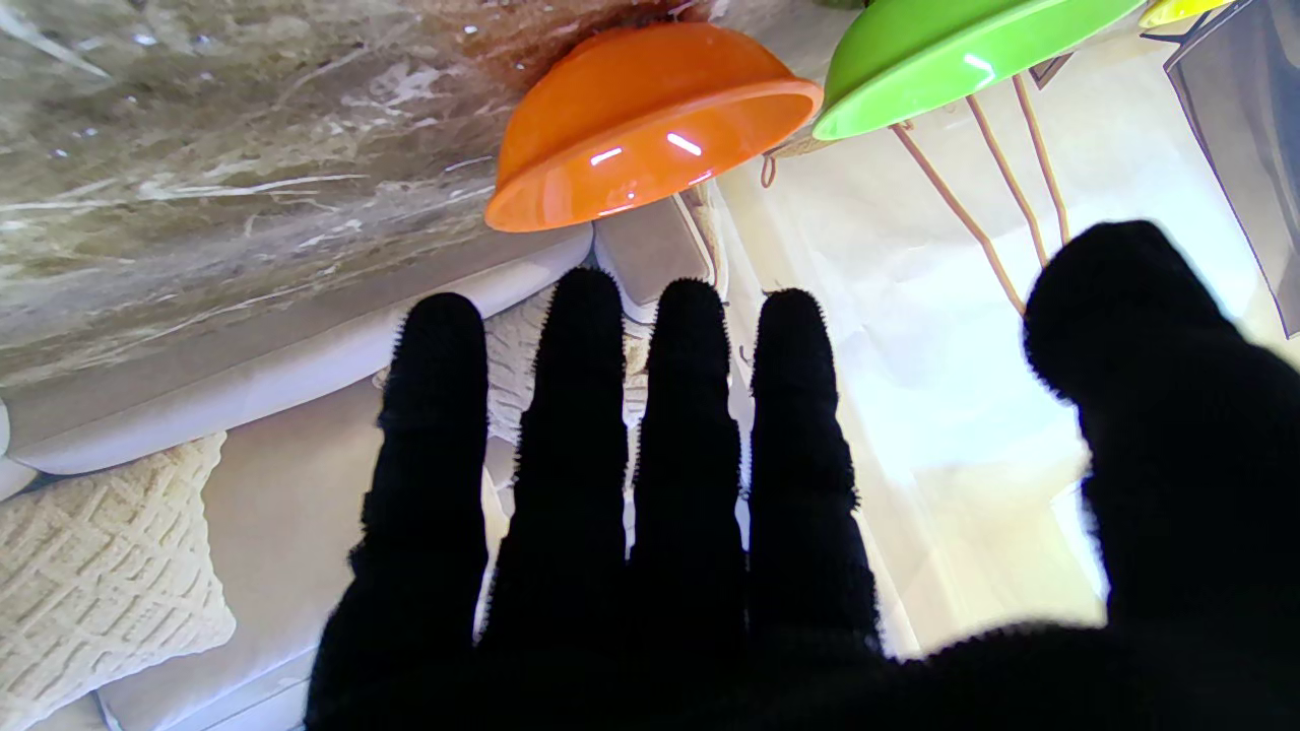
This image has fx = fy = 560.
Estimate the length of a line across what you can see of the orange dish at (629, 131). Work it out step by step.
Real size ≈ 10.6 cm
Opposite edges: (497, 170), (777, 58)
Size in pixels = √((777 - 497)² + (170 - 58)²) = 302 px
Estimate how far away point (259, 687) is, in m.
0.44
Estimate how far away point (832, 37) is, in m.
0.29
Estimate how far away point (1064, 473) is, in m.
0.61
